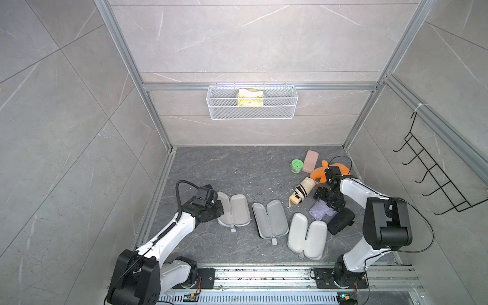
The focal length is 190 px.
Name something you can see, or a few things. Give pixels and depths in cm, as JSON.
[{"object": "green lidded small jar", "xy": [297, 165], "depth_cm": 107.2}, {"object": "pink rectangular case", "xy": [311, 158], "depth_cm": 113.1}]
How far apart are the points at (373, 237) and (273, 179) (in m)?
0.62
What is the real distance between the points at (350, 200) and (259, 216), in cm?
49.5
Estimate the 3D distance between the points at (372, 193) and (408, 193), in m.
0.42
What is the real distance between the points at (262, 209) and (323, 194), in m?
0.30
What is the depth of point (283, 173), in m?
1.09
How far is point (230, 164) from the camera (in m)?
1.14
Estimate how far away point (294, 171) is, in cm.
109.0
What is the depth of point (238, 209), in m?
0.93
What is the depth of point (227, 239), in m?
0.86
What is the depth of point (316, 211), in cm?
90.9
